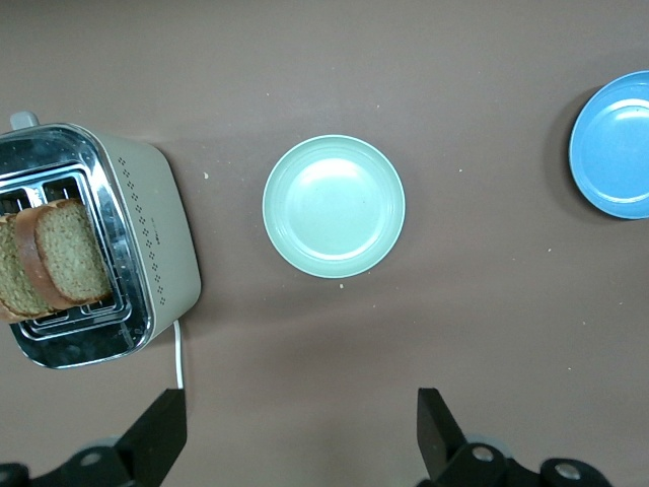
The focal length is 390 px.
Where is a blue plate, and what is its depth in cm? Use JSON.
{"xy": [609, 142], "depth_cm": 54.2}
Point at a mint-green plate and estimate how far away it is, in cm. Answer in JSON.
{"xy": [335, 200], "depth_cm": 56.0}
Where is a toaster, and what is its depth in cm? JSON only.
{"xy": [120, 177], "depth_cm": 40.5}
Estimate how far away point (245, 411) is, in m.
0.614
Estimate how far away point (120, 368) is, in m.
0.604
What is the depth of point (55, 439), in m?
0.623
